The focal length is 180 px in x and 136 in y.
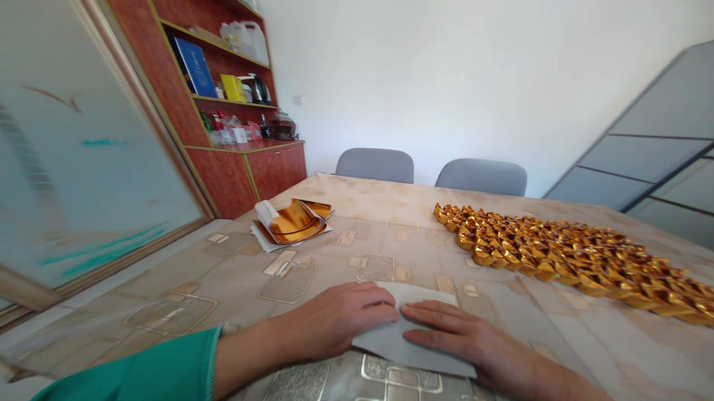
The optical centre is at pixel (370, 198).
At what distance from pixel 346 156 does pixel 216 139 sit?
996 millimetres

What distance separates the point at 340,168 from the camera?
89.2cm

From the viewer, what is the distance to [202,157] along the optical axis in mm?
1185

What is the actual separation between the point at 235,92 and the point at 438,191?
5.047ft

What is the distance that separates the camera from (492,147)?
1.526m

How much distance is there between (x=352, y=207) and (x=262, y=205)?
24.7 centimetres

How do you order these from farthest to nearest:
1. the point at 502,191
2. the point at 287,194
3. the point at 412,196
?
1. the point at 502,191
2. the point at 412,196
3. the point at 287,194

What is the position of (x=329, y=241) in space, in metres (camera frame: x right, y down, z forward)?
(-0.092, 0.129, 0.396)

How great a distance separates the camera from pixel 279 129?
5.010 feet

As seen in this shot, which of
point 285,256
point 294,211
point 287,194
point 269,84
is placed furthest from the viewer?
point 269,84

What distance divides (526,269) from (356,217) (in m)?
0.406

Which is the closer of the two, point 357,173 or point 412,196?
point 412,196

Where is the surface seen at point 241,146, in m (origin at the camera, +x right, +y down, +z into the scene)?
(-0.989, -0.525, 1.345)

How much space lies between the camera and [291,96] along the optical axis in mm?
1543

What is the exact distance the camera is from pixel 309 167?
1.929 meters

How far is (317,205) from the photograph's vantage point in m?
0.498

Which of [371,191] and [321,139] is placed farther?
[321,139]

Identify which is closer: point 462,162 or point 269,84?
point 462,162

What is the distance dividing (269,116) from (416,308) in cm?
202.2

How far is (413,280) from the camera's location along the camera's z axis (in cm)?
31.7

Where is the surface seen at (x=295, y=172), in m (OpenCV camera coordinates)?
(-0.743, -0.336, 1.733)

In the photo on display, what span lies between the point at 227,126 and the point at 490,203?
5.737 feet

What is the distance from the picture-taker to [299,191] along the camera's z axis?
64.9 centimetres
